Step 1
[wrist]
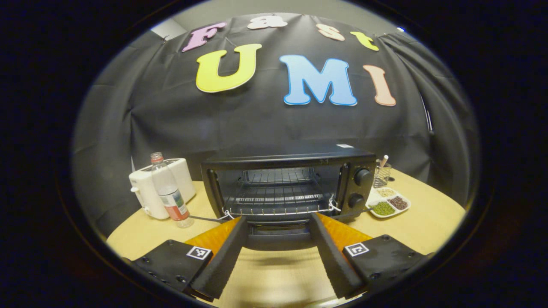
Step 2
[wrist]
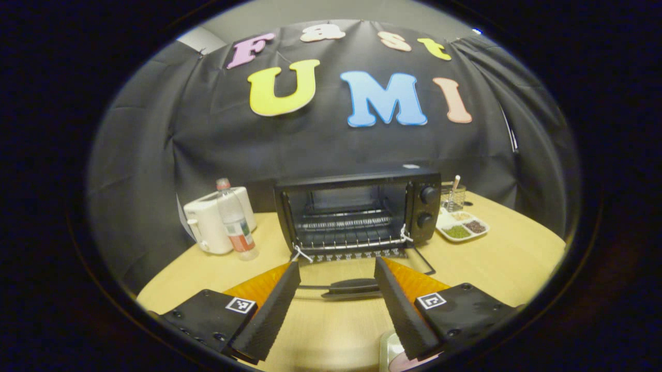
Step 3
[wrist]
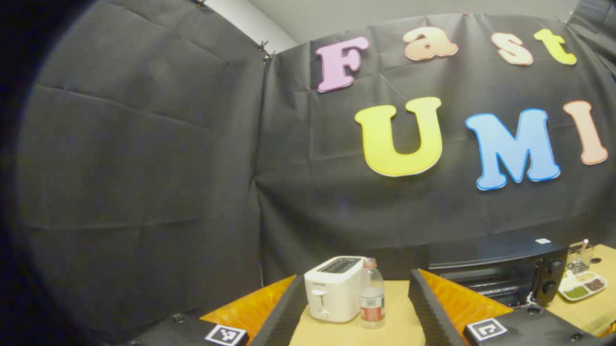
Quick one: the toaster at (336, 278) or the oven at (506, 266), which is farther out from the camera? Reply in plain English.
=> Between the toaster at (336, 278) and the oven at (506, 266), the one that lies farther from the camera is the toaster.
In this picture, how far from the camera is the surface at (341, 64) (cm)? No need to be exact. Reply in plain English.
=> The surface at (341, 64) has a depth from the camera of 108 cm.
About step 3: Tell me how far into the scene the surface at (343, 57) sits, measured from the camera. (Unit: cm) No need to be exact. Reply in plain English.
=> The z-distance from the camera to the surface at (343, 57) is 109 cm.
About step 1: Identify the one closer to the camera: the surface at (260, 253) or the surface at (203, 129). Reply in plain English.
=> Depth-wise, of the surface at (260, 253) and the surface at (203, 129), the nearer is the surface at (260, 253).
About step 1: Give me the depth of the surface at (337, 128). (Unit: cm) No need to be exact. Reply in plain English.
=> The range from the camera to the surface at (337, 128) is 55 cm.
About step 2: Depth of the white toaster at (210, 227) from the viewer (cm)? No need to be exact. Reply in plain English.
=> The depth of the white toaster at (210, 227) is 35 cm.
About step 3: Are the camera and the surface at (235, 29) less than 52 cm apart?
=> Nope
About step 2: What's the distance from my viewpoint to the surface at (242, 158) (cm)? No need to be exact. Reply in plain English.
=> The camera's distance to the surface at (242, 158) comes out to 64 cm.
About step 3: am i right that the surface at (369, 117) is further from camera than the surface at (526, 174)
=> Yep
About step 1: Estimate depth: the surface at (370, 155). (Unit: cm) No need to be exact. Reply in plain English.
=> In camera coordinates, the surface at (370, 155) has a depth of 22 cm.
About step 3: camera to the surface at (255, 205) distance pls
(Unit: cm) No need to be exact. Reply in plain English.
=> Measured from the camera, the surface at (255, 205) is 104 cm away.
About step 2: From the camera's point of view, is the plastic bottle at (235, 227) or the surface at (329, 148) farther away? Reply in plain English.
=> Comparing the surface at (329, 148) with the plastic bottle at (235, 227), the object at greater depth is the surface at (329, 148).
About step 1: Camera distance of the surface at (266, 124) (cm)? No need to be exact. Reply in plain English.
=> The estimated depth of the surface at (266, 124) from the camera is 56 cm.
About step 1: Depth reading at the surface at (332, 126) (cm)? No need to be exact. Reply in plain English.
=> The camera is separated from the surface at (332, 126) by 55 cm.
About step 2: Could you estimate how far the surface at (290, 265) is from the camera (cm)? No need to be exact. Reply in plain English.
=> The distance between the lens and the surface at (290, 265) is 13 cm.
